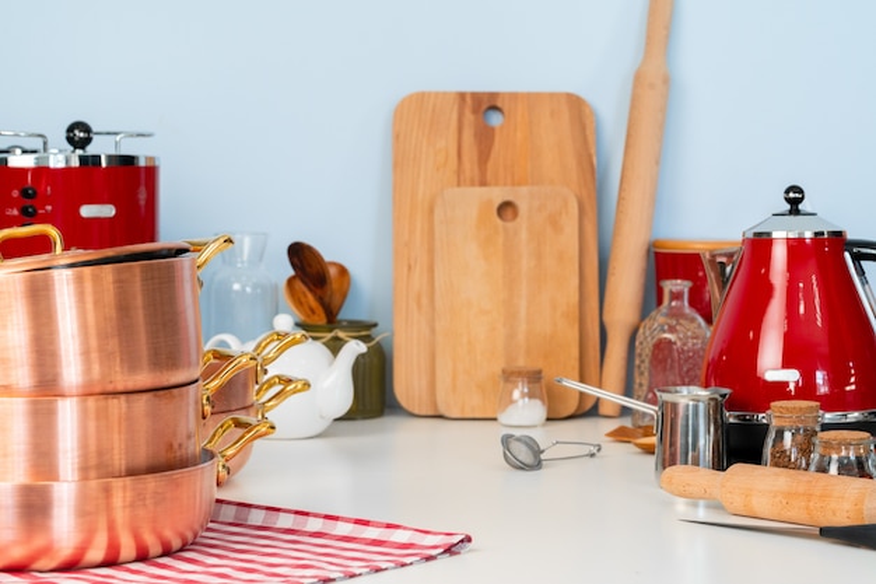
What would a ruler say the glass bottle with cork at <668, 348> is, lengthwise? 0.17 meters.
the glass bottle with cork at <668, 348>, width My estimate is 0.08 meters.
i wonder if the white ceramic teapot is wider than 0.3 meters
Reply YES or NO. NO
What distance separates the white ceramic teapot from the camera? It's about 2.24 meters away.
I need the actual distance from the metal tea strainer at <533, 451> to the glass bottle with cork at <668, 348>, not the on-screen one. It's about 0.29 meters.
